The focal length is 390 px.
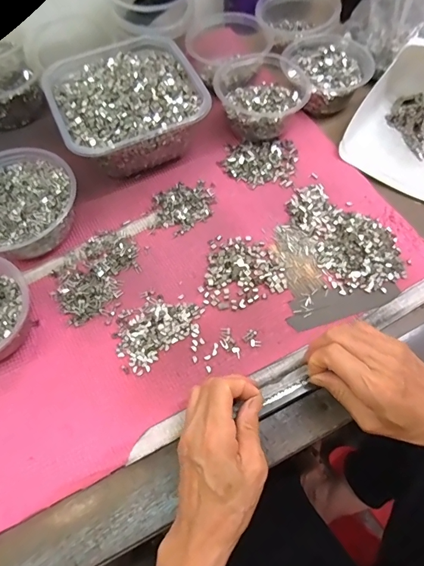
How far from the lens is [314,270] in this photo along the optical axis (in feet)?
1.414

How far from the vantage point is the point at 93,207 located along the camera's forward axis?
483 mm

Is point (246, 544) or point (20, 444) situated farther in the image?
point (246, 544)

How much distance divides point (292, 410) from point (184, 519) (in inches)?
5.39

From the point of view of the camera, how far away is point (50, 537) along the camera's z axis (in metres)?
0.336

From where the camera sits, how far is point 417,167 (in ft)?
1.639

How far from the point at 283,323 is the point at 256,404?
0.102 metres

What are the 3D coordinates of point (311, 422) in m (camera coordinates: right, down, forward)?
(0.094, 0.131, 0.373)

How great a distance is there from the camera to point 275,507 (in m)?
0.503

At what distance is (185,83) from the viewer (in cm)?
47.4

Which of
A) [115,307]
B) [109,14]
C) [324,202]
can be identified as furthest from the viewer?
[109,14]

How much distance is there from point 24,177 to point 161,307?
0.716 feet

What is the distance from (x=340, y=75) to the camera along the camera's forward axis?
516 millimetres

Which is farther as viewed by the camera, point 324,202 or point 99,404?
point 324,202

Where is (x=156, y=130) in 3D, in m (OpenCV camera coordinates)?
(-0.061, -0.168, 0.433)

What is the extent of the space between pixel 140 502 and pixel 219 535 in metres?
0.096

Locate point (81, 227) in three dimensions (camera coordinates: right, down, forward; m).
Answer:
(-0.155, -0.066, 0.469)

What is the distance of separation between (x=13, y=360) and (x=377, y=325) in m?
0.372

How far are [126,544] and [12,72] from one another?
0.541 metres

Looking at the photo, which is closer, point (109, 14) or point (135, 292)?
point (135, 292)

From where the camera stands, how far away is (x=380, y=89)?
53.9cm

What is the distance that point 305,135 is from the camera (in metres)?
0.517

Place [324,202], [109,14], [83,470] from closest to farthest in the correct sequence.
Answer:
[83,470] → [324,202] → [109,14]
